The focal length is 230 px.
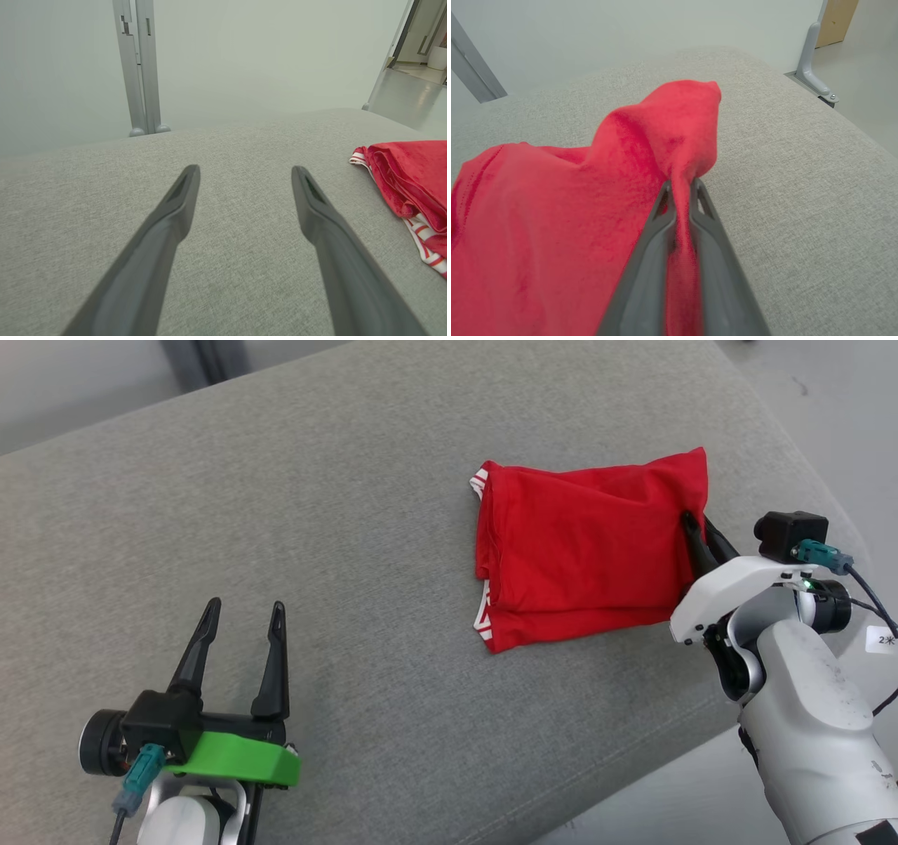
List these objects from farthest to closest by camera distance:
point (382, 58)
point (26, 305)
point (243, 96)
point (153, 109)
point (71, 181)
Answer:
1. point (382, 58)
2. point (243, 96)
3. point (153, 109)
4. point (71, 181)
5. point (26, 305)

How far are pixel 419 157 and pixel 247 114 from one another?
0.56 meters

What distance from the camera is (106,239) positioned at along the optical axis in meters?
0.18

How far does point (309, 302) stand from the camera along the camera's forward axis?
0.506 ft

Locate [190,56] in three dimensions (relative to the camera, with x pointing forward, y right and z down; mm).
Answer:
(574, -84, -287)

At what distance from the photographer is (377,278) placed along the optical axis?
0.06 m

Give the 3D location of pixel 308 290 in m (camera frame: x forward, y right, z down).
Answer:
(0.160, 0.061, 0.088)

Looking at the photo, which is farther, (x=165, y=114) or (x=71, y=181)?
(x=165, y=114)

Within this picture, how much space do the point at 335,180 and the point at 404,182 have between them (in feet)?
0.23

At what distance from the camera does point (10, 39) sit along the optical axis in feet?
1.35

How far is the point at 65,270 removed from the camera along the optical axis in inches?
6.33

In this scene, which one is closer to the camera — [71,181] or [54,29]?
[71,181]

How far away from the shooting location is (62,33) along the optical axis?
0.44 metres

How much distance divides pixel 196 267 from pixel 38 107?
537 millimetres

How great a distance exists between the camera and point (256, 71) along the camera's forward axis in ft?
2.23

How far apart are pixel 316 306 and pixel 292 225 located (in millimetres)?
69

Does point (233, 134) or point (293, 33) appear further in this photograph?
point (293, 33)

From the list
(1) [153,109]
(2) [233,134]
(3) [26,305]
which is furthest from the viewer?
(1) [153,109]

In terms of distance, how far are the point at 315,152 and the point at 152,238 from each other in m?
0.30

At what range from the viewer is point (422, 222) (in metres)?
0.21

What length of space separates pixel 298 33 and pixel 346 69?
0.31 metres

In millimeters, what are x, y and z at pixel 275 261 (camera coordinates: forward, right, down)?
(176, 41, 73)

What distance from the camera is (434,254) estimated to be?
0.19 meters
